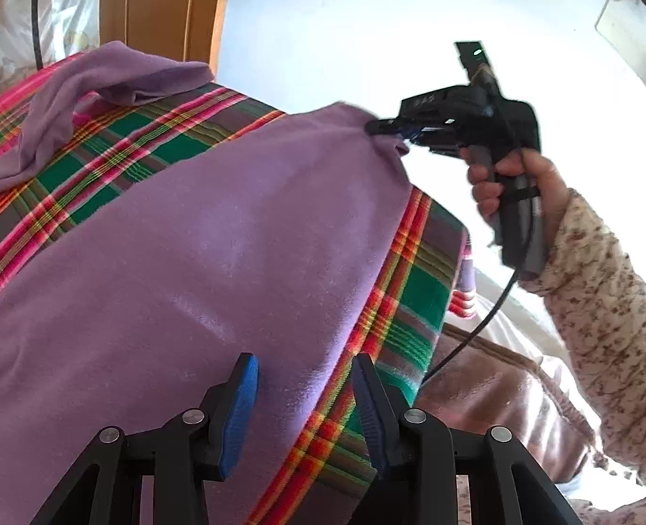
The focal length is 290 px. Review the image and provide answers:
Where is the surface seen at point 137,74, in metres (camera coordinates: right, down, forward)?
(-0.157, -0.169, 0.176)

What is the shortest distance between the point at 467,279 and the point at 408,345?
16.0 centimetres

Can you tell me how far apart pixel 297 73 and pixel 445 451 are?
1181 mm

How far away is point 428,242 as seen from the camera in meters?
0.211

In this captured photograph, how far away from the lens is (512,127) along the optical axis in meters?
0.168

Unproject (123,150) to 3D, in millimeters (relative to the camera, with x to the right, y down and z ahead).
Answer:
(-155, -92, 179)

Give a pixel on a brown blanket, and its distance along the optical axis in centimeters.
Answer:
[498,405], 34.2 centimeters

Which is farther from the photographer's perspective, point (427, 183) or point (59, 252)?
point (427, 183)

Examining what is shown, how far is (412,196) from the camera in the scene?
23.7cm

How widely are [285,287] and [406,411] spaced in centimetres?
9.4

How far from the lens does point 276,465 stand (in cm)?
10.3

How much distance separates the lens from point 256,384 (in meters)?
0.114

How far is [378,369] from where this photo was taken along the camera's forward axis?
0.144 metres

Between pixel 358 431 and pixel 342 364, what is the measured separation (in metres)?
0.035

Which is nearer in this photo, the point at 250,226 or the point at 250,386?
the point at 250,386

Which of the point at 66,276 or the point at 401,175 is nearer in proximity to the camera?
the point at 66,276

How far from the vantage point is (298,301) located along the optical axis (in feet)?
0.491

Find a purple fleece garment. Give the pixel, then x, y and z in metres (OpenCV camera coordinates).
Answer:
(196, 263), at (-0.066, 0.000, 0.143)

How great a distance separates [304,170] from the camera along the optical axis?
0.210 m
